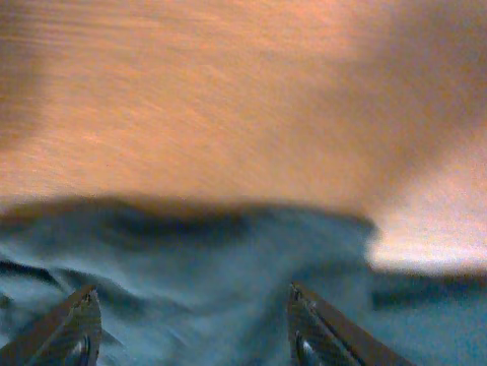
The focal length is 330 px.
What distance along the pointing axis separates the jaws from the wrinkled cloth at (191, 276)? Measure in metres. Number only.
0.144
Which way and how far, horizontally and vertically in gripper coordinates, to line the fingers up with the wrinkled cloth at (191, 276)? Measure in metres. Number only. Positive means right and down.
-0.004, 0.119
